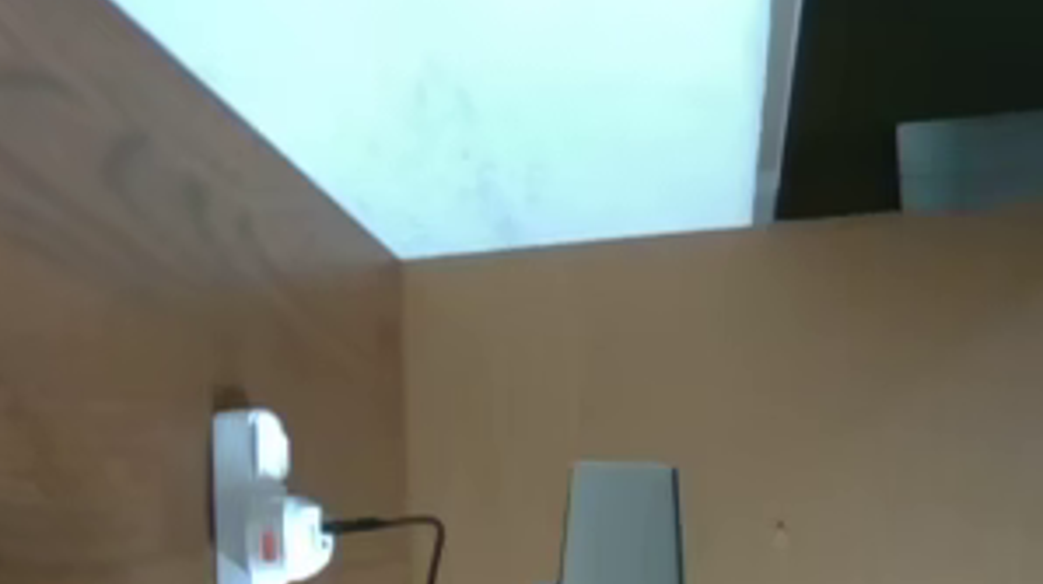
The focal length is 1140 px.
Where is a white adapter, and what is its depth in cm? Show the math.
Position in the image: (271, 543)
Opposite edges: (219, 579), (314, 576)
Size in the image = √((314 − 219)² + (579 − 576)²) = 95 px
True size ≈ 5.8 cm
Distance from the camera = focal length × true size ÷ size in the image = 1140 × 5.8 ÷ 95 = 69.6 cm
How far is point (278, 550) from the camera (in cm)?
69.5
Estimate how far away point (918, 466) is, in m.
1.06
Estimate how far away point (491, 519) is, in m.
1.12
